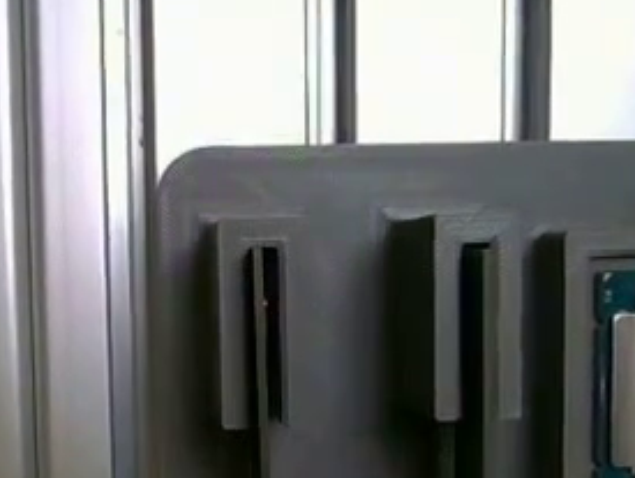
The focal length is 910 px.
Q: From where this photo was taken, how far away is the point at (x=488, y=319)?
[1] 38.0 centimeters
[2] 24.2 centimeters
[3] 15.4 centimeters
[4] 9.8 centimeters
A: [3] 15.4 centimeters
Q: How far would I have to move to get from the point at (x=488, y=319) to the point at (x=49, y=63) in a straight line?
[1] 5.9 centimeters
[2] 15.1 centimeters
[3] 9.5 centimeters
A: [3] 9.5 centimeters
Q: How far is the point at (x=151, y=345) from where the picture was taken?
[1] 17.5 centimeters
[2] 36.3 centimeters
A: [1] 17.5 centimeters
Q: Compute the depth of the point at (x=84, y=372) in camera coordinates.
[1] 17.2 centimeters
[2] 9.2 centimeters
A: [1] 17.2 centimeters
